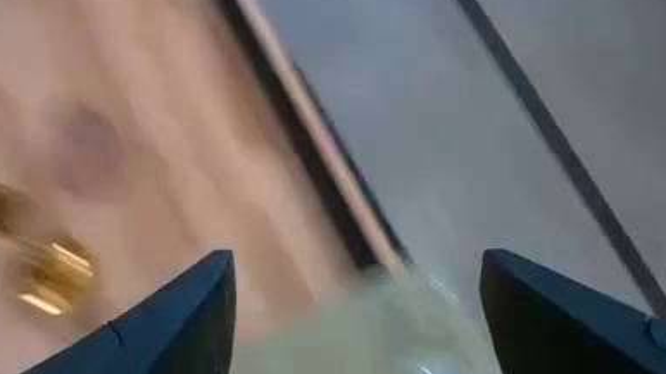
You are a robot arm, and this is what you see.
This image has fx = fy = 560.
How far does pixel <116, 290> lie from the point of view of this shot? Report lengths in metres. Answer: Approx. 0.48 m
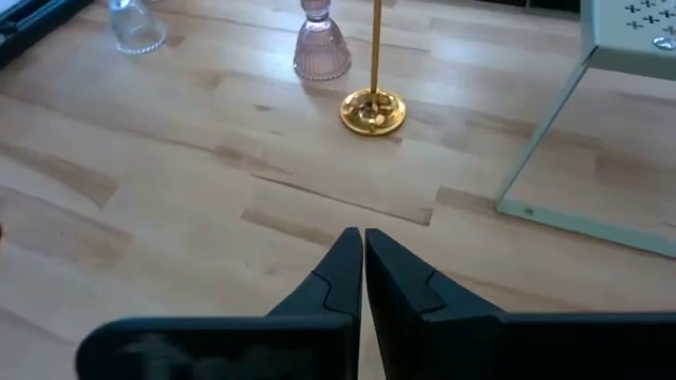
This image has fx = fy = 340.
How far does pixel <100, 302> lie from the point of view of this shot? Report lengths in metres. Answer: Approx. 0.26 m
